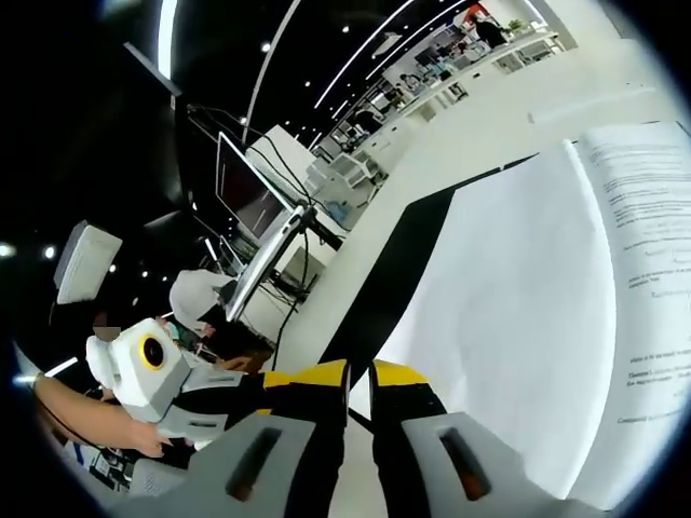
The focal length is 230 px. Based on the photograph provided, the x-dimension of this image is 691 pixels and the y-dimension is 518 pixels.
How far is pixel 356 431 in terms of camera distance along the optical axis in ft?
0.512

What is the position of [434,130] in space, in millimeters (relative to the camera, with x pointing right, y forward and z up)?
(270, 642, 453)

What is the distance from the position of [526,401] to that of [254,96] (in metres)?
4.000

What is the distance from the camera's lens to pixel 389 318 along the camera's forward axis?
9.05 inches

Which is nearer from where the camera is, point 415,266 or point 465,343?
point 465,343

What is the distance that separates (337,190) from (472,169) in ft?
11.380

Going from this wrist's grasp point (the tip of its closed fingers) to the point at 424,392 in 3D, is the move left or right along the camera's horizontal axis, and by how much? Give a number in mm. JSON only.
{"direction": "right", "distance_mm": 26}

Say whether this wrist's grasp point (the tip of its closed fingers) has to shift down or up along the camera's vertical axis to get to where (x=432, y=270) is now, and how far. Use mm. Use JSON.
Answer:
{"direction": "up", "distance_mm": 55}

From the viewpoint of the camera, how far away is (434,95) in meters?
1.794

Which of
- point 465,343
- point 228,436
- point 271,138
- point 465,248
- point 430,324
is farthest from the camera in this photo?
point 271,138

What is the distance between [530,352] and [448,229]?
0.180 metres

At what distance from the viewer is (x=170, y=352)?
13.2 cm

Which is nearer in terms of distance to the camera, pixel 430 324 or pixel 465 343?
pixel 465 343

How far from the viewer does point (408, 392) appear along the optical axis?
8.4 centimetres

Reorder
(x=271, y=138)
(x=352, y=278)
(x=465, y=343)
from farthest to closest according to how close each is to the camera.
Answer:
(x=271, y=138) > (x=352, y=278) > (x=465, y=343)

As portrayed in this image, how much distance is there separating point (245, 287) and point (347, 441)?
31.3 centimetres

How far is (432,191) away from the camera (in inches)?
13.84

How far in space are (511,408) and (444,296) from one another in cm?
11.8

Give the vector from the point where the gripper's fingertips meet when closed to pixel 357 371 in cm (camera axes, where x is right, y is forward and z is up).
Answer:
(-0.1, 8.3, -4.5)

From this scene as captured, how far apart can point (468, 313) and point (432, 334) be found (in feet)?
0.111

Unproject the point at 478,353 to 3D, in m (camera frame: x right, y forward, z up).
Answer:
(0.080, 0.124, -0.058)

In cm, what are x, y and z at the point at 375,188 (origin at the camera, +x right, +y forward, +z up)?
(28.7, 308.6, 106.7)

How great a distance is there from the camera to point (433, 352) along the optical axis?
156 mm

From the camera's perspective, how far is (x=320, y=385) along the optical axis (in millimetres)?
80

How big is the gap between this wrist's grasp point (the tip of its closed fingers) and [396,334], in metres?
0.086

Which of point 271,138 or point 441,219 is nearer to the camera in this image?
point 441,219

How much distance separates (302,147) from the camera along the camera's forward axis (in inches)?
164.98
